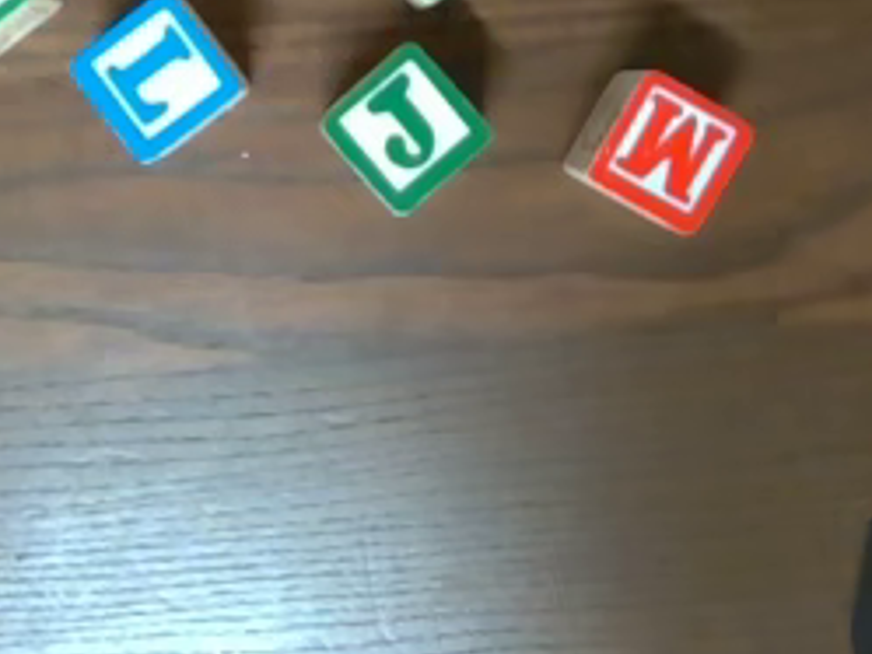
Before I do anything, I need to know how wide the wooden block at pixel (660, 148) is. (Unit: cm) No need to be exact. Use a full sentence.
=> A gripper closing on the wooden block at pixel (660, 148) needs an opening of about 3cm.
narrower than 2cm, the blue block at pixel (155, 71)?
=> No
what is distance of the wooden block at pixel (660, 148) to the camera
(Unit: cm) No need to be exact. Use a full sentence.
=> From where the picture was taken, the wooden block at pixel (660, 148) is about 27cm away.
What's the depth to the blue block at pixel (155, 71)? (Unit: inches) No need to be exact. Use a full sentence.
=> The estimated depth of the blue block at pixel (155, 71) from the camera is 10in.
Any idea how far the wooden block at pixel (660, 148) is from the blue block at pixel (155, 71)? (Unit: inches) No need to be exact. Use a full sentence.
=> The wooden block at pixel (660, 148) and the blue block at pixel (155, 71) sit about 5in from each other.
